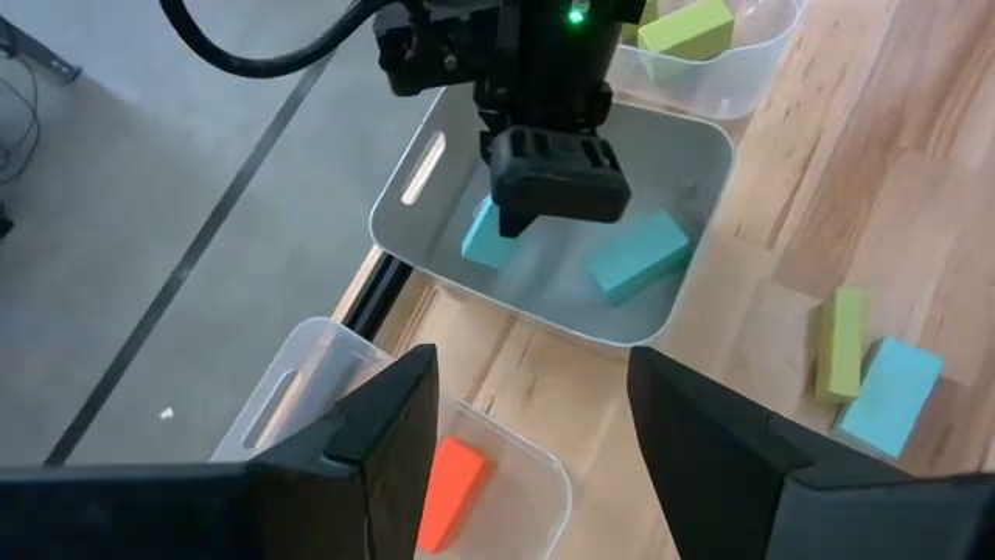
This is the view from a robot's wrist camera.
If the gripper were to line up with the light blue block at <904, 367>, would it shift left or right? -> right
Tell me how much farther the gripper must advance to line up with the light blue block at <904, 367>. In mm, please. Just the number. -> 144
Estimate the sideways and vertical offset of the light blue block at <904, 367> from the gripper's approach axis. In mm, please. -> 209 to the right, 80 down
